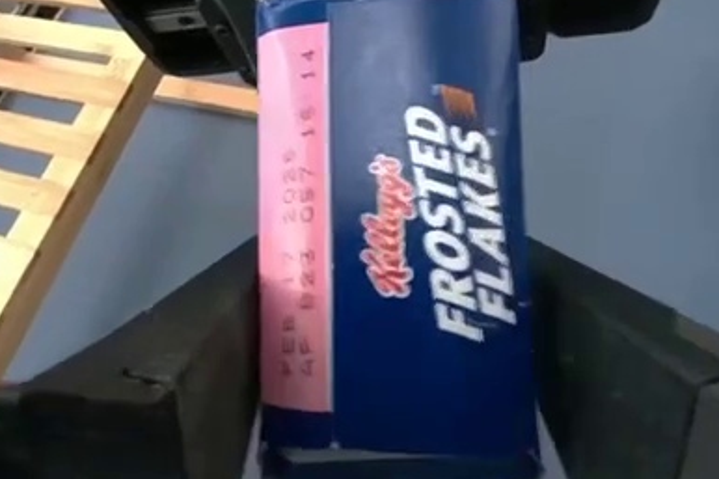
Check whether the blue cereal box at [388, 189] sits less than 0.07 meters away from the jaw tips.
yes

